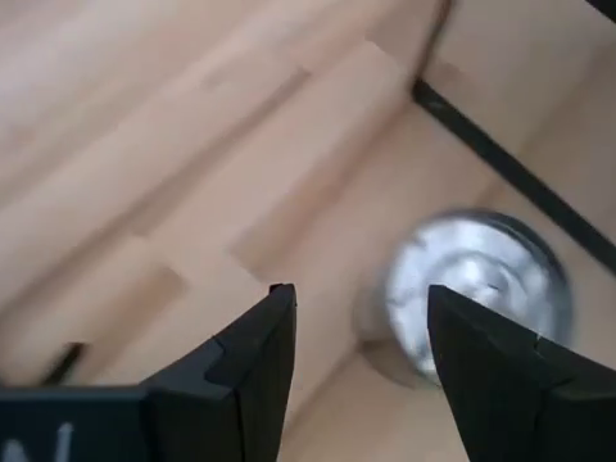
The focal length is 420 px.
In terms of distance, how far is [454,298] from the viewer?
9.4 centimetres

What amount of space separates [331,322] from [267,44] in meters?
0.196

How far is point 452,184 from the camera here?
0.267 meters

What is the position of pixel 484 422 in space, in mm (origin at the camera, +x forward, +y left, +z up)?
(74, -33, -35)

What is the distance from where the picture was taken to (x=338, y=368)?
0.773 ft

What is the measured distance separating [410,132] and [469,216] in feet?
0.398

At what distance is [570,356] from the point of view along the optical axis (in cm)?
6.6

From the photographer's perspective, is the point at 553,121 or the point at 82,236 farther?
the point at 553,121

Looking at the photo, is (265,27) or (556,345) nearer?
(556,345)

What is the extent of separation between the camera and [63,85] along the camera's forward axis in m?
0.281

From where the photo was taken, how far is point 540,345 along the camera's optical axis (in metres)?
0.069

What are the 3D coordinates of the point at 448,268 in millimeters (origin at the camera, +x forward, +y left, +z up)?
(167, -57, -15)

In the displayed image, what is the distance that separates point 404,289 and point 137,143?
0.199 meters

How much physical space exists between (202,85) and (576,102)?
263 millimetres

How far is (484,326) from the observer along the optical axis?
78 millimetres

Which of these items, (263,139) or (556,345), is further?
(263,139)

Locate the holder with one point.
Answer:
[478, 289]

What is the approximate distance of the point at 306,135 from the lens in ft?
0.901
